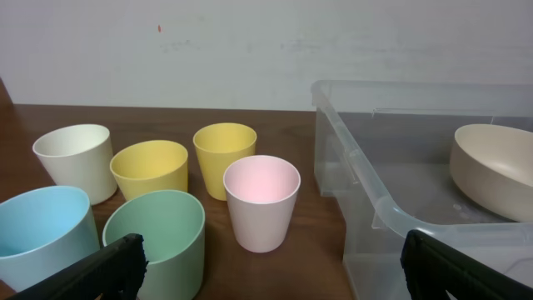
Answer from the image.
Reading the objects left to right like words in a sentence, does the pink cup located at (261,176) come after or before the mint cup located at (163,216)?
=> After.
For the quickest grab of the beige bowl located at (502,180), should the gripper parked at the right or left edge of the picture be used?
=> Right.
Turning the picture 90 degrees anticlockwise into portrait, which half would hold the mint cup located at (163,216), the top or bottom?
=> Bottom.
